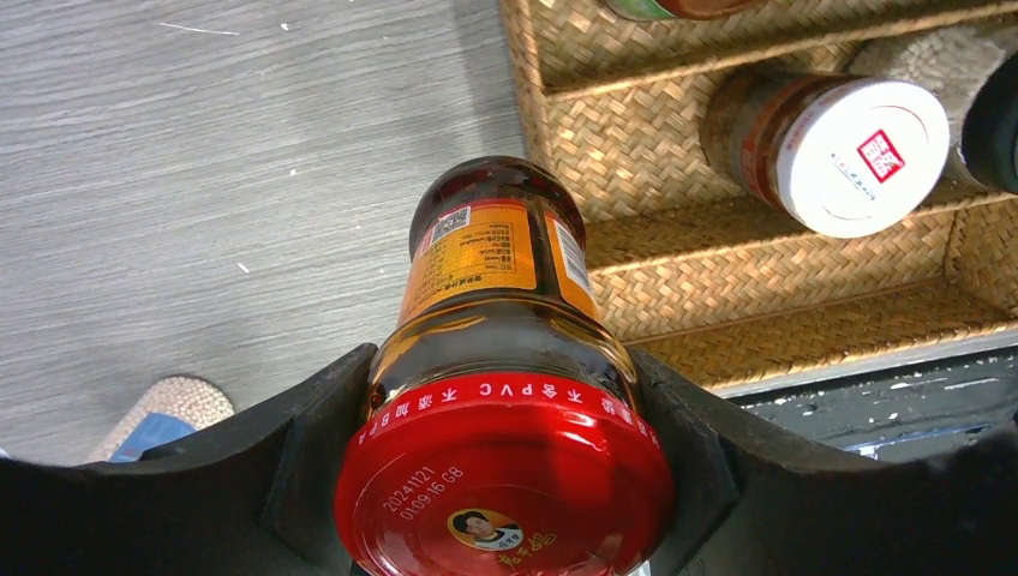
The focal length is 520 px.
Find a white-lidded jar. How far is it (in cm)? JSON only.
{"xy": [828, 143], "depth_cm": 19.5}
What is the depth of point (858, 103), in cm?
18.8
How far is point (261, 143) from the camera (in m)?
0.278
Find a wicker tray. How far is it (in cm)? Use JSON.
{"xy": [758, 300], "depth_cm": 33.6}
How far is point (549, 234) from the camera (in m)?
0.148
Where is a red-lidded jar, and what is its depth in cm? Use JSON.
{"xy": [507, 474], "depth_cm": 8.5}
